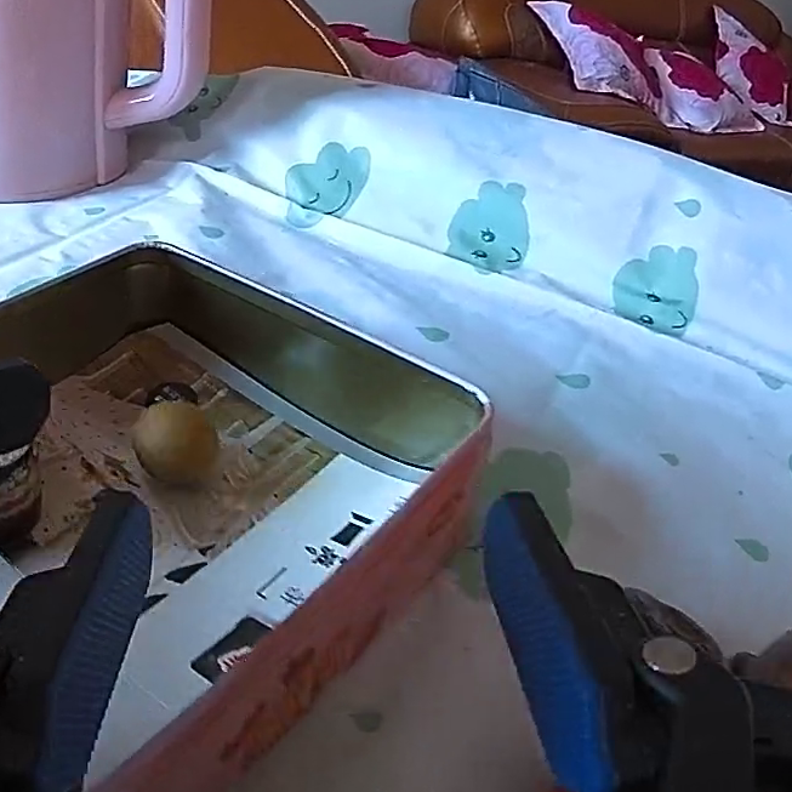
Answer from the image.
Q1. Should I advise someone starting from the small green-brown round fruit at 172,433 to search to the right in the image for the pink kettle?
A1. No

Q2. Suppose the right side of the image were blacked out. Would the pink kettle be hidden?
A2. No

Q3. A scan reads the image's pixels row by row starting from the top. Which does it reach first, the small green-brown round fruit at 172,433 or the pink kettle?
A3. The pink kettle

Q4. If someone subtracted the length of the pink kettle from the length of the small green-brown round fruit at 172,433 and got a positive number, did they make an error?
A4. Yes

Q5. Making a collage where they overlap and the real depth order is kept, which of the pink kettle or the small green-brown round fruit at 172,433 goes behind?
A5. The pink kettle

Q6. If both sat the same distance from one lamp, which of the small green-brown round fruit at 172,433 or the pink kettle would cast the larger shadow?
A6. The pink kettle

